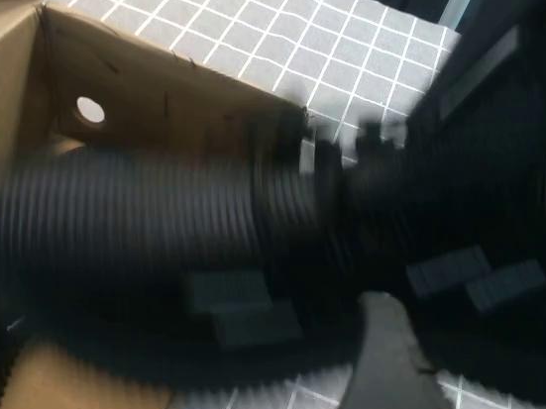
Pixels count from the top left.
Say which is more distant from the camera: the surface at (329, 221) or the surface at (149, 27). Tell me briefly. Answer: Probably the surface at (149, 27).
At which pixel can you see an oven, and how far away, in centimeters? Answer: I can't find the oven in this picture.
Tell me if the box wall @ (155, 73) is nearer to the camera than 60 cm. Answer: yep
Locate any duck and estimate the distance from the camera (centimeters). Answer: I'd need a view that shows the duck, and this one doesn't.
